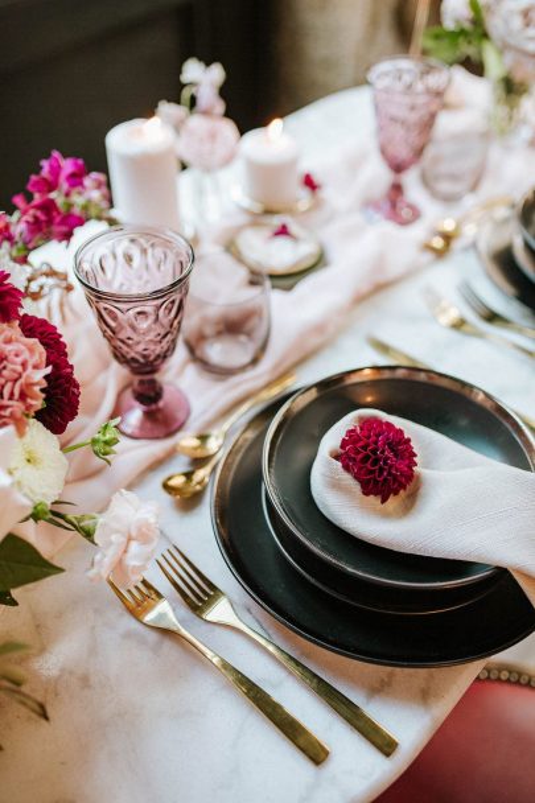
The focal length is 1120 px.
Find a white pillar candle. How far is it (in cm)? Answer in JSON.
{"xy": [143, 172], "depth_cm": 105.6}
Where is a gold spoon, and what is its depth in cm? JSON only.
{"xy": [219, 435], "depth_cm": 91.0}
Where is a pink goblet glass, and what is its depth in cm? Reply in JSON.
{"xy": [140, 316], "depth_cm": 85.2}
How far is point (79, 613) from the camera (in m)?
0.799
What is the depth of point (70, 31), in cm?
148.4
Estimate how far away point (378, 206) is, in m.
1.198
